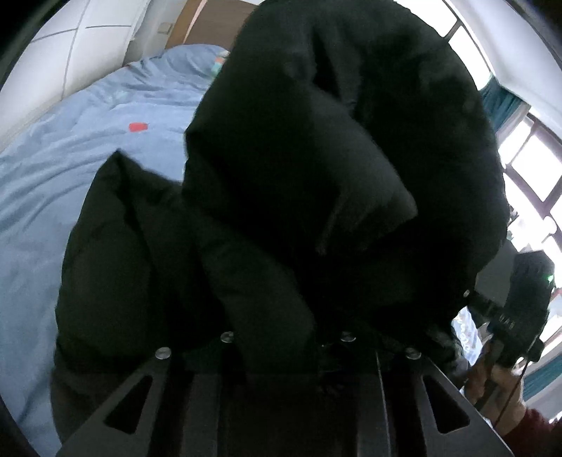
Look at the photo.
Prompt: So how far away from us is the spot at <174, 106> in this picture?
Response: 41.0 centimetres.

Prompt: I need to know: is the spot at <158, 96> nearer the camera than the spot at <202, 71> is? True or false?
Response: True.

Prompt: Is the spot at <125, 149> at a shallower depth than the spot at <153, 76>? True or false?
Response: True.

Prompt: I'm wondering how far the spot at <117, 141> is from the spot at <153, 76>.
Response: 49.6 centimetres.

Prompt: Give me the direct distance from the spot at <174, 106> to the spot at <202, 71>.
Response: 43.0 centimetres.

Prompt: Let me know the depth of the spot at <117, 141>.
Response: 25.2 centimetres.

